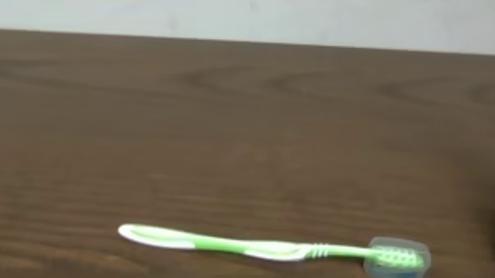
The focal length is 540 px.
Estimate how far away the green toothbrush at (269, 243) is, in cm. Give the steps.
Physical size ~ 19.3 cm
Endpoints: (122, 225), (429, 263)
Apparent size = sqrt((429 - 122)**2 + (263 - 225)**2) = 309 px
Distance = focal length * physical size / apparent size = 540 * 19.3 / 309 = 33.7 cm
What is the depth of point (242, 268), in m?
0.33
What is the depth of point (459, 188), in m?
0.41
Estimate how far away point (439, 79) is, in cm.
56.7
